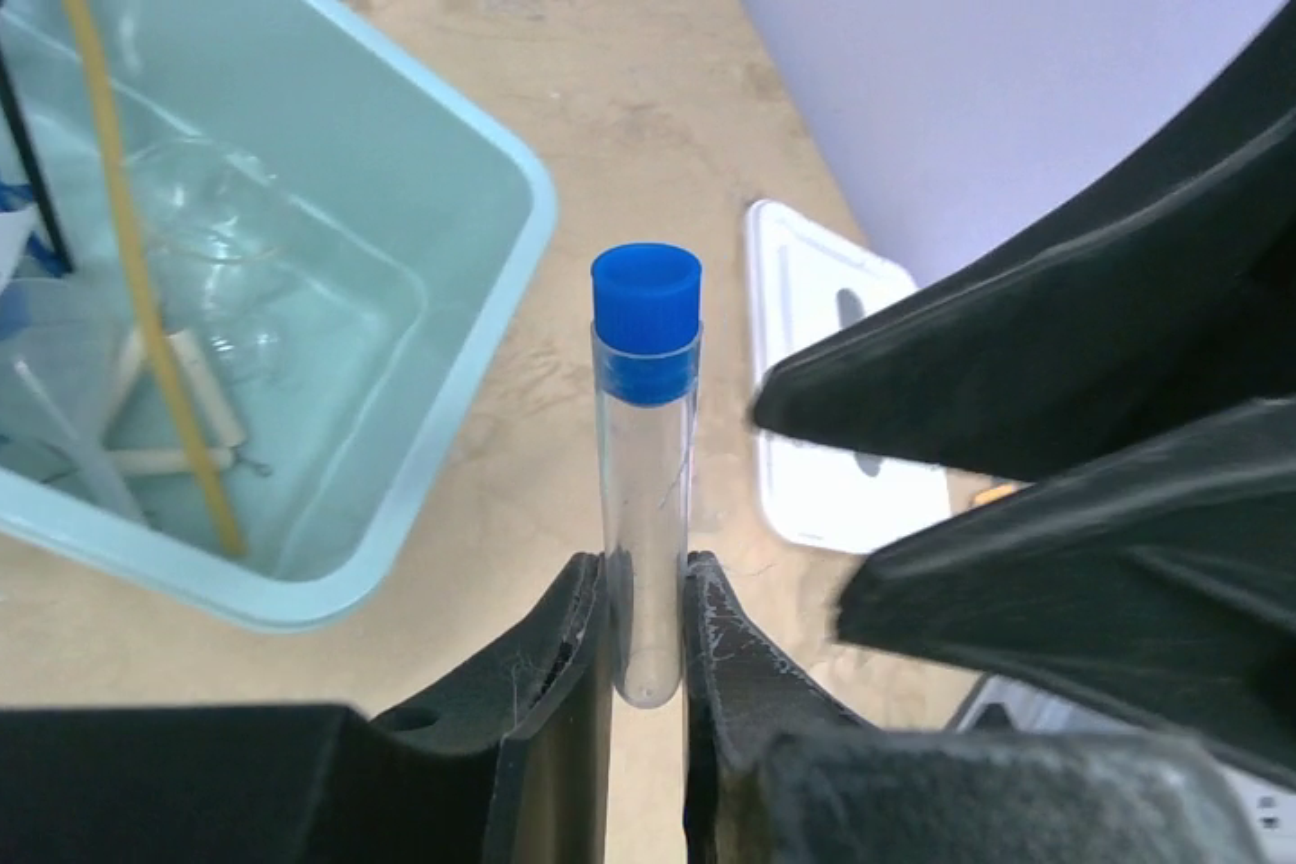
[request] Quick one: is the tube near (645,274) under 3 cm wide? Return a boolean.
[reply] True
